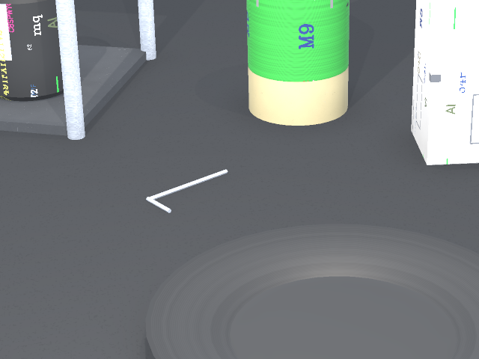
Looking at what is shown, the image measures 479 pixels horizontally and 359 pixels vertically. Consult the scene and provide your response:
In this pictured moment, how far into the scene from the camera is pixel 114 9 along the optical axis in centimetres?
138.1

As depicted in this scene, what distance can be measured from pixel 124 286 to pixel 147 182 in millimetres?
161

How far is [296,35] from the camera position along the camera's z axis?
1034 mm

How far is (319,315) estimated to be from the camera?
0.781 m

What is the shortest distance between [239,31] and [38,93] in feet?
0.907

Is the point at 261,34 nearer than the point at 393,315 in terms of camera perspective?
No

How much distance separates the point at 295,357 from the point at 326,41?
37.8 centimetres

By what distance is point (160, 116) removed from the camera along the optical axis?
1095 millimetres

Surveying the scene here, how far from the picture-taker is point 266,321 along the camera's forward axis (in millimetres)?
776

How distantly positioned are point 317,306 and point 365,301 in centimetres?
3.1

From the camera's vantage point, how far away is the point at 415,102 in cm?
102.5

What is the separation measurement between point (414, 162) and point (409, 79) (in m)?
0.187

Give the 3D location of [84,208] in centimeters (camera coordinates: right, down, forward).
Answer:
(-11.6, 2.2, 93.4)

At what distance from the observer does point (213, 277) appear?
810mm

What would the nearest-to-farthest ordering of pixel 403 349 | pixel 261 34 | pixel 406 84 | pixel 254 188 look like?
pixel 403 349 → pixel 254 188 → pixel 261 34 → pixel 406 84

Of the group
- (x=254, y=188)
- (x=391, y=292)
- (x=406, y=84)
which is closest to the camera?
(x=391, y=292)

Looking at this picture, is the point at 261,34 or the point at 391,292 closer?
the point at 391,292

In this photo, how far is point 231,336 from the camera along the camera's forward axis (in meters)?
0.762

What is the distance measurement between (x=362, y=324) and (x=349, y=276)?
0.061m

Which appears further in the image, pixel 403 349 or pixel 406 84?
pixel 406 84

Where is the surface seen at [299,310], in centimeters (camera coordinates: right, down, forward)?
(3.8, 8.3, 78.8)

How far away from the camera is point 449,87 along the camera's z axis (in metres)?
0.961

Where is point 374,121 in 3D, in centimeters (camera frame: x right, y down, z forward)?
(11.7, -5.0, 107.3)
